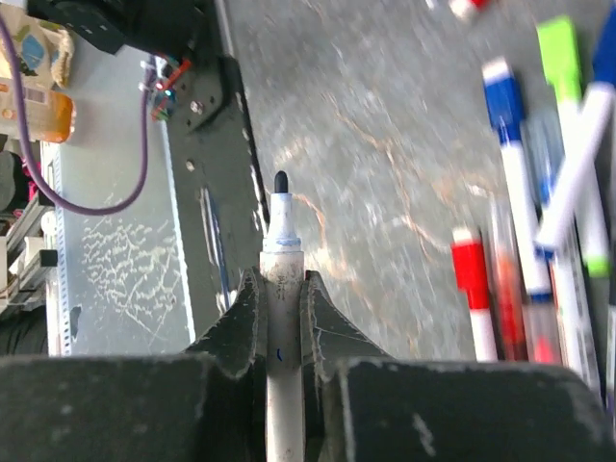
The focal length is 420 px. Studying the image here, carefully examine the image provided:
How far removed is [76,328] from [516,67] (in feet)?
2.044

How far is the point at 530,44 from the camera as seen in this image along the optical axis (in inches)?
7.78

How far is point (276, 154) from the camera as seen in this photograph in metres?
0.315

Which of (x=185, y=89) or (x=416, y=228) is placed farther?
(x=185, y=89)

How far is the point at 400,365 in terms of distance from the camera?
1.35 inches

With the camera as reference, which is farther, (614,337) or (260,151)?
(260,151)

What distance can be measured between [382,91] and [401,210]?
0.074 meters

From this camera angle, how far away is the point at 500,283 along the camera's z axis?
196 mm

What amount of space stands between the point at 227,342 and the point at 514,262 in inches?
6.14

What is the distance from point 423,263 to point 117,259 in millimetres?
399

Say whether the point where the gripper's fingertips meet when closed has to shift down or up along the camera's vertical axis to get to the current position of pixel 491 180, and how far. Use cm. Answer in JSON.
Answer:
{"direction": "up", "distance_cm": 4.2}

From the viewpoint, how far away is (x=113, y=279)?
1.665 feet

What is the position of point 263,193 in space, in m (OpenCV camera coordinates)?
(-0.036, -0.029, 0.328)

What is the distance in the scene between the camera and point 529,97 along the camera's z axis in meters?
0.197

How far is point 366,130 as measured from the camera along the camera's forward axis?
259 millimetres

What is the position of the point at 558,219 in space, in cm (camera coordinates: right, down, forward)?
(10.0, -0.4, 16.8)

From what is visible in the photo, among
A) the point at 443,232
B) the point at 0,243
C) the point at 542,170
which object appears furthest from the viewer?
the point at 0,243

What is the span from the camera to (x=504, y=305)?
7.63 inches

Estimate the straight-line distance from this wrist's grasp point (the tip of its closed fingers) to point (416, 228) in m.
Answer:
0.109

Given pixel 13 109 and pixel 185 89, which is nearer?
pixel 185 89

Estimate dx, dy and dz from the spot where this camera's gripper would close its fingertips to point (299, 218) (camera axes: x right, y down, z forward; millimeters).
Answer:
(1, -26, 146)

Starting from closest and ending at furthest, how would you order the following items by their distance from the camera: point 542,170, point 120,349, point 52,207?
point 542,170 < point 120,349 < point 52,207

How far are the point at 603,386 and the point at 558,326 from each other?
28mm

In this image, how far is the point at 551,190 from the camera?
0.179 m

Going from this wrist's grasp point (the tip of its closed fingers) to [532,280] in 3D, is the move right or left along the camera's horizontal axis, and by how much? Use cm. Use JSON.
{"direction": "right", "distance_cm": 10.5}

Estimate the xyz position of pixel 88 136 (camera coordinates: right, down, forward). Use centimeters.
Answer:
(-32.2, -13.9, 59.5)

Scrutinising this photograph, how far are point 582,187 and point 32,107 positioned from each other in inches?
26.61
